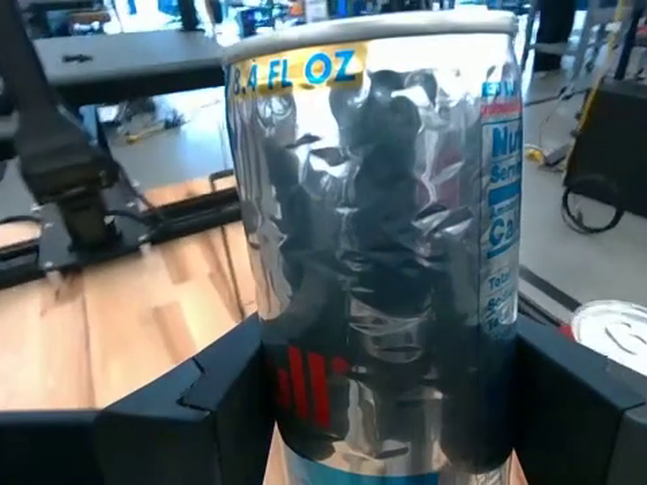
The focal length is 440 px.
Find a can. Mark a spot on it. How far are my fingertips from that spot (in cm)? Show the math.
Where the fingertips would meet: pixel (392, 319), depth ≈ 10.9 cm
Can: pixel (374, 103), depth ≈ 6.1 cm
Ahead = object depth - fingertip depth = 6.1 - 10.9 = -4.8 cm
Right of the fingertips ≈ -0.7 cm
Down from the fingertips ≈ -3.8 cm
Straight-line distance = sqrt(ahead^2 + right^2 + down^2) = sqrt((-4.8)^2 + (-0.7)^2 + (-3.8)^2) = 6.2 cm
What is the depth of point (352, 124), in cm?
6.2
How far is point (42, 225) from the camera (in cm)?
58.6
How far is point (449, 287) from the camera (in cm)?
6.9
